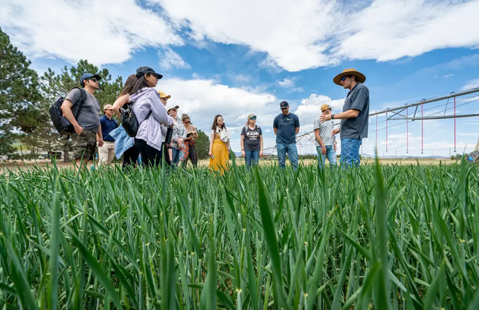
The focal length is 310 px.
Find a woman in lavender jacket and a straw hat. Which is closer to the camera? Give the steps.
Woman in lavender jacket: pixel (149, 116), depth: about 323.2 cm
Straw hat: pixel (349, 73), depth: about 387.0 cm
Compare the depths: 323.2 < 387.0
Closer: woman in lavender jacket
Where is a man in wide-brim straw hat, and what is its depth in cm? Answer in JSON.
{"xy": [352, 115], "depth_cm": 353.2}
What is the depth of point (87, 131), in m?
3.582
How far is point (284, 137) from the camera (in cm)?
569.0
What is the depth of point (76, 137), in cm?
360.0
